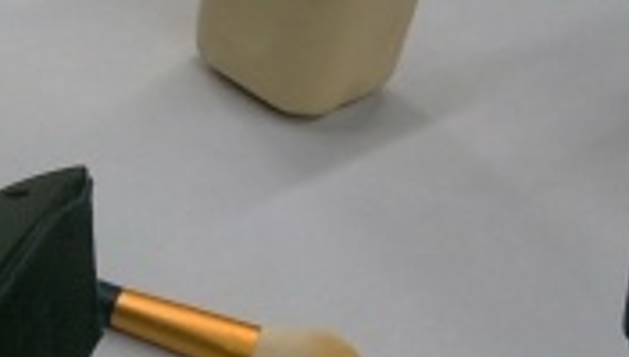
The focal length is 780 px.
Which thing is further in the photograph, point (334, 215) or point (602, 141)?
point (602, 141)

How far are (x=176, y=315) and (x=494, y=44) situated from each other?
310 millimetres

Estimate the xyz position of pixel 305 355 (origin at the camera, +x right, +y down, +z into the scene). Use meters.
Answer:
(-0.003, 0.054, 0.234)

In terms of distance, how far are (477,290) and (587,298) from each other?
47mm

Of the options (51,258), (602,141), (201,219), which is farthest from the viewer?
(602,141)

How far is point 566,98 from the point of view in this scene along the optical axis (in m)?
0.442

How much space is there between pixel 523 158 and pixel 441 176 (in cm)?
5.3

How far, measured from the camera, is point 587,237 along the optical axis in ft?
1.122

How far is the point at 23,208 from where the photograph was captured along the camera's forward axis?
86 mm

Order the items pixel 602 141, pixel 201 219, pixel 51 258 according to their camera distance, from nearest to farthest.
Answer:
pixel 51 258
pixel 201 219
pixel 602 141

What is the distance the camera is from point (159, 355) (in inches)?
9.54

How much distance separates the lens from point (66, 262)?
0.087 meters

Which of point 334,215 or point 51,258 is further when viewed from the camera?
point 334,215

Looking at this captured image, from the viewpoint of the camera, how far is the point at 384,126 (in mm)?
380

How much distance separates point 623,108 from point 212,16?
239mm

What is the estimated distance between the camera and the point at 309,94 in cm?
35.4

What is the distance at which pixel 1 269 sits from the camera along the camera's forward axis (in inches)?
2.92

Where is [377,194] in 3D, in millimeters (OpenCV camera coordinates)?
(27, 7, 336)

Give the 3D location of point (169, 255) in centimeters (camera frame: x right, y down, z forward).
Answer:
(-5.3, 2.8, 28.0)

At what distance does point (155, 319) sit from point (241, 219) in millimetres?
73

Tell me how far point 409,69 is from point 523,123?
69mm

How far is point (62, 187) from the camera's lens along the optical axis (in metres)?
0.091
